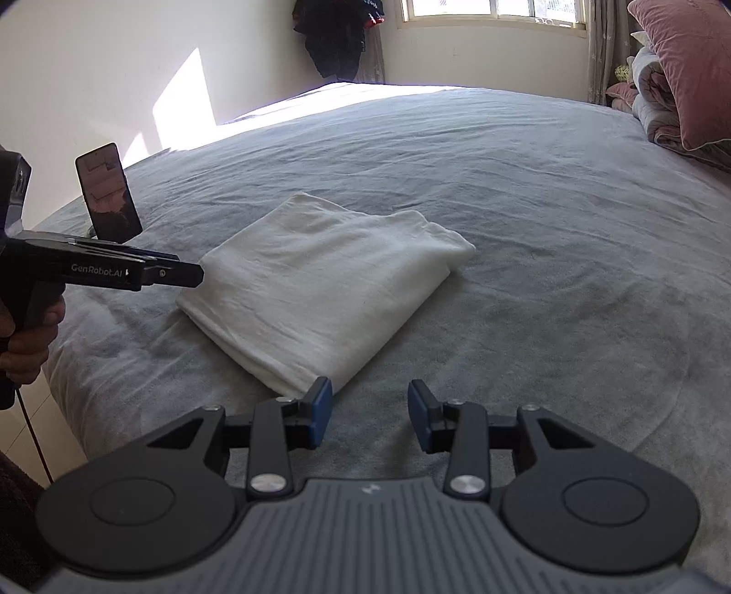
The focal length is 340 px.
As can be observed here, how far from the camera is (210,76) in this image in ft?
4.979

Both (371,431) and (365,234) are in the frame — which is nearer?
(371,431)

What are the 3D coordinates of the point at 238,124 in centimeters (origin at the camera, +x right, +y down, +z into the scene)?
(-45.8, -63.3, 102.8)

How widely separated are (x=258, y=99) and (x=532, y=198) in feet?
7.018

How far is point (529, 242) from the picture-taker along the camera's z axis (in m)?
0.278

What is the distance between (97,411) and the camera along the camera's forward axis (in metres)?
0.178

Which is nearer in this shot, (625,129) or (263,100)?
(625,129)

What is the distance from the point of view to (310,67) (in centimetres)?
209.3

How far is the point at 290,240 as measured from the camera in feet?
0.906

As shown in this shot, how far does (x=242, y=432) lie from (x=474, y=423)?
62mm

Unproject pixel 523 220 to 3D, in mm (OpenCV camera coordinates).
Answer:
(155, -83, 309)

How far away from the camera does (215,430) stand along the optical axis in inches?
2.91

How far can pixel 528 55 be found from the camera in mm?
1718

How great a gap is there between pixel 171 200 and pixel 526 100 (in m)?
1.167

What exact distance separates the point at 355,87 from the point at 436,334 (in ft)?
5.314

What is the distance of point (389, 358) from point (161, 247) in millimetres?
329

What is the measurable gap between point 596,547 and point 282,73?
8.475 feet

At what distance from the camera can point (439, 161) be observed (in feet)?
1.524

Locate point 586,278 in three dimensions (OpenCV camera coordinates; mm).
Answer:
(174, -20, 231)

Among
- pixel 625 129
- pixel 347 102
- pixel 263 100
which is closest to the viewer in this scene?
pixel 625 129

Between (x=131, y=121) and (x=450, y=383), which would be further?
(x=131, y=121)

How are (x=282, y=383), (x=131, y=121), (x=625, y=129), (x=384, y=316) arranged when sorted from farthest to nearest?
(x=131, y=121), (x=625, y=129), (x=384, y=316), (x=282, y=383)

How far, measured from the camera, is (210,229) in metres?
0.368
